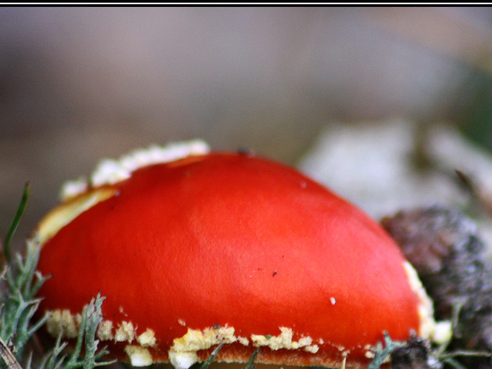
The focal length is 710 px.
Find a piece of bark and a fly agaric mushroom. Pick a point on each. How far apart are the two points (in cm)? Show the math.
Piece of bark: at (481, 302), depth ≈ 12.9 cm
Fly agaric mushroom: at (225, 265), depth ≈ 10.0 cm
Offset across the image ≈ 4.3 cm
Depth offset = 12.9 − 10.0 = 2.9 cm
Distance = √(offset across the image² + depth offset²) = √(4.3² + 2.9²) = 5.2 cm
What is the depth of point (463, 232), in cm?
13.4
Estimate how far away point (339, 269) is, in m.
0.105
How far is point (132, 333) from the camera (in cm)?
9.9
